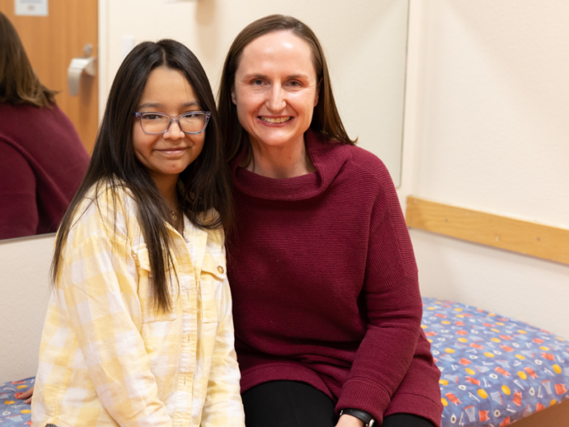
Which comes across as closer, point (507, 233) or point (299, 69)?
point (299, 69)

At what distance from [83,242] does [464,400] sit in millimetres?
1085

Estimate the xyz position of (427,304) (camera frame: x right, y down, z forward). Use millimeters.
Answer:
(509, 324, 2257)

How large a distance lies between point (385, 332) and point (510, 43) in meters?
1.23

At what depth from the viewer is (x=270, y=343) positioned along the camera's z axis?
1357 mm

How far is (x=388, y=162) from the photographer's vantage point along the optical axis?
2424mm

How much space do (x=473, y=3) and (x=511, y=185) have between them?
64cm

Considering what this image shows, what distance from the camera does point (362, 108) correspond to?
2374mm

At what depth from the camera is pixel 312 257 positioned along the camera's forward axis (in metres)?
1.31

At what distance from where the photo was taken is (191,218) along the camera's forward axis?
127 centimetres

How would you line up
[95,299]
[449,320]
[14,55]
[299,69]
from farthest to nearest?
[449,320], [14,55], [299,69], [95,299]

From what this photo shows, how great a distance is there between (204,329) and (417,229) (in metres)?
1.41

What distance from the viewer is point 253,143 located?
1.38 metres

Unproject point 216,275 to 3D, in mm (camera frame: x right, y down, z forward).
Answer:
(-138, 126, 1250)

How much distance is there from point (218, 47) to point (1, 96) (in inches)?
31.5

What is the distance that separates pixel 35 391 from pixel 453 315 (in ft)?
4.77

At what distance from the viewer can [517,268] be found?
211cm

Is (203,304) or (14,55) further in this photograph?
(14,55)

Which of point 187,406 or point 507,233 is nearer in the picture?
point 187,406

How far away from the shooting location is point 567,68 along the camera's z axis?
1937 mm

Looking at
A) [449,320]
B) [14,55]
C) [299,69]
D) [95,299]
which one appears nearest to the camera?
[95,299]

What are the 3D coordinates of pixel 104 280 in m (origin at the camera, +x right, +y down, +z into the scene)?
(-0.31, 0.12, 1.06)

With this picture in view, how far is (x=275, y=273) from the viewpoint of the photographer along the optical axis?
1.34m
